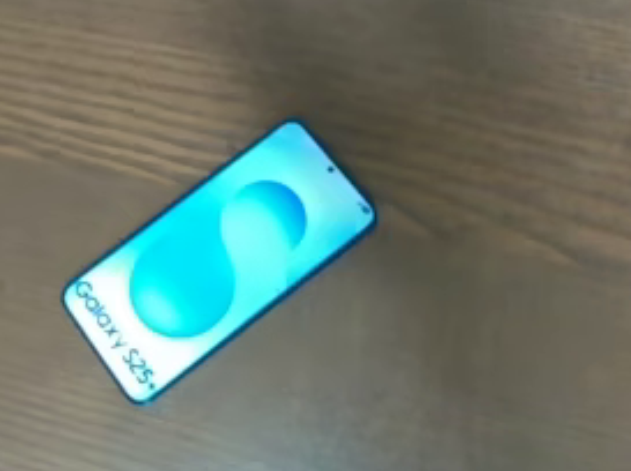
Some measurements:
Please, the length of the phone?
15.8 cm

4 cm wide hole, the phone pass or not
No

